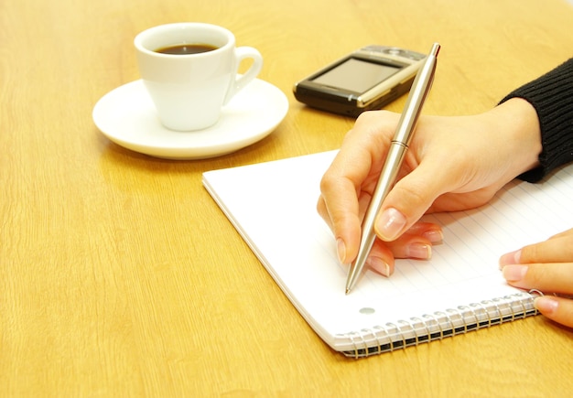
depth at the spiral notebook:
544 millimeters
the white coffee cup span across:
70 millimeters
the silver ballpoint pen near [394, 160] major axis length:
144 millimeters
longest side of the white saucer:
125 millimeters
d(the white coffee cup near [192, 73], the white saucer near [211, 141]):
46 millimeters
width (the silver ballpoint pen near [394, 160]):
9 millimeters
